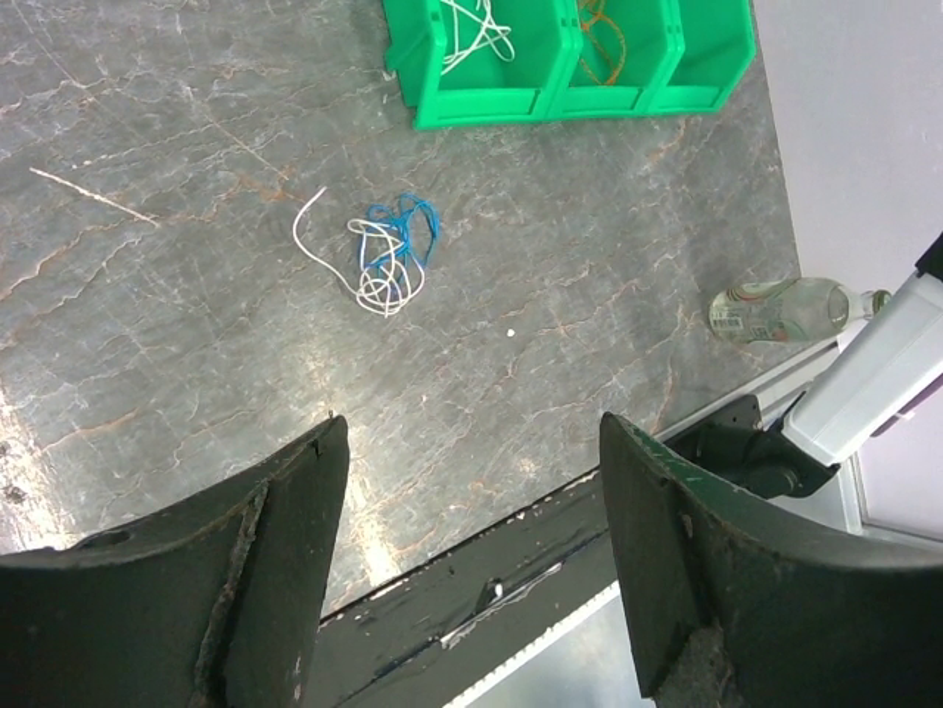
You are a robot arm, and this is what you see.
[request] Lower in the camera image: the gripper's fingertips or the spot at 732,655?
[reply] the spot at 732,655
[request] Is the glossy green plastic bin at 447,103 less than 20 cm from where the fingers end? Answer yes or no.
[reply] no
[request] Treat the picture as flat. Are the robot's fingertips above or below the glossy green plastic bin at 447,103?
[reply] below
